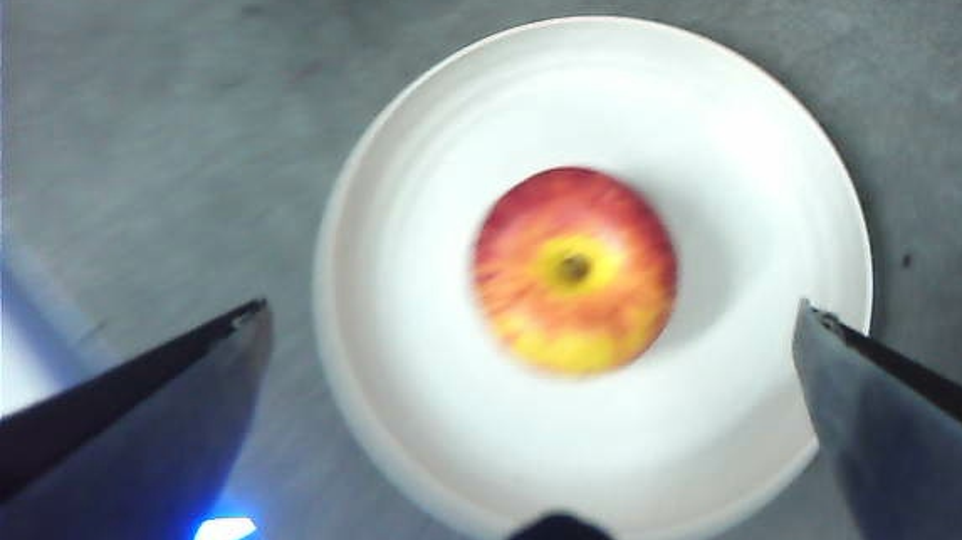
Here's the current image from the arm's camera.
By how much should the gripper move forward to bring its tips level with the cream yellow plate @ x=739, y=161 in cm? approximately 15.9 cm
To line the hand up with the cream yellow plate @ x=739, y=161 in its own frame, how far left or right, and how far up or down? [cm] right 7.3 cm, down 2.8 cm
